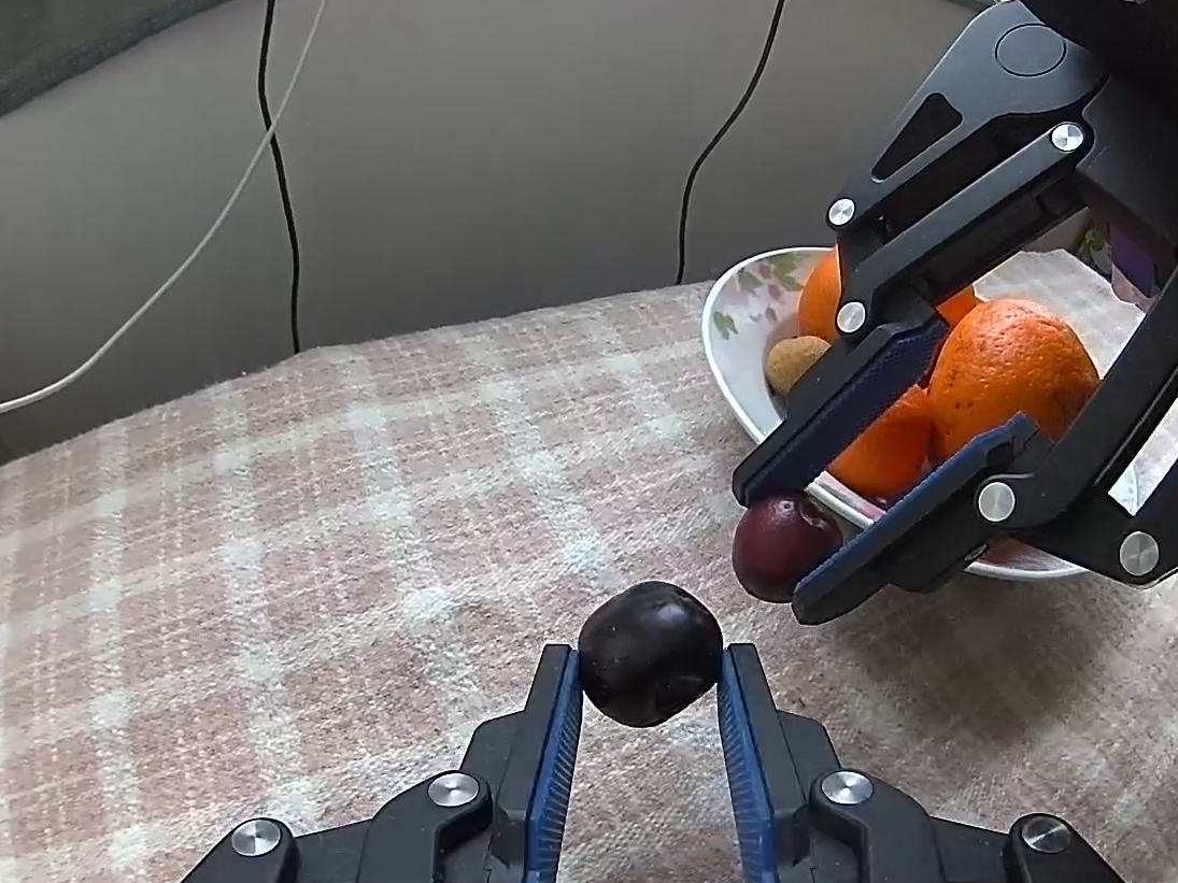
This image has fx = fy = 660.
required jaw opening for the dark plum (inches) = 1.1
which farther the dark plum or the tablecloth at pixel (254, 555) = tablecloth
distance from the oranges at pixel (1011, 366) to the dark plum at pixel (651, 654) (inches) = 5.4
